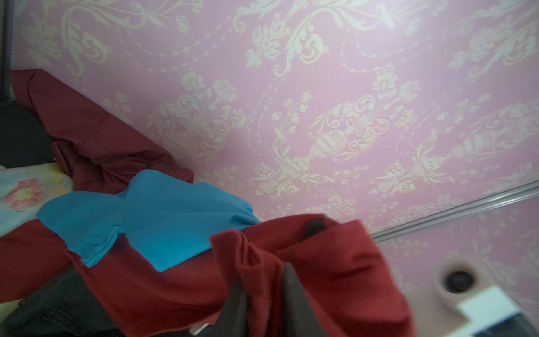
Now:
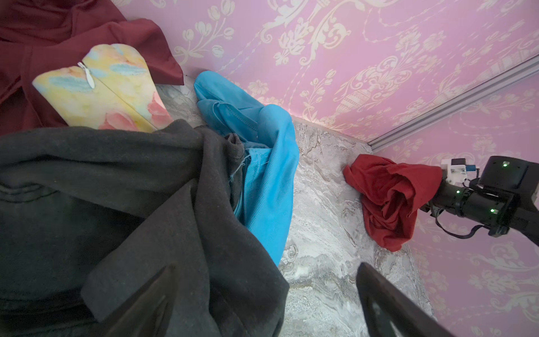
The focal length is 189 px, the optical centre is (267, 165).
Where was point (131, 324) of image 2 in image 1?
on the gripper
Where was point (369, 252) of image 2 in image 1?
out of view
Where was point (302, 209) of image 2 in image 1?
hidden
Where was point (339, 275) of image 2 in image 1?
out of view
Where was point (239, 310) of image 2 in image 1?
out of view
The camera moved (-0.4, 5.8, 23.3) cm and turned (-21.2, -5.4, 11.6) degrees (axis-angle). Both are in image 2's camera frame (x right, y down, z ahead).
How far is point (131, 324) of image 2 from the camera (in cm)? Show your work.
In image 1: it moves with the camera, so can't triangulate
Estimated depth ≈ 6.4 cm
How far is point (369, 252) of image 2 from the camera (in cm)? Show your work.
In image 1: out of view, so can't triangulate
Estimated depth ≈ 49.3 cm
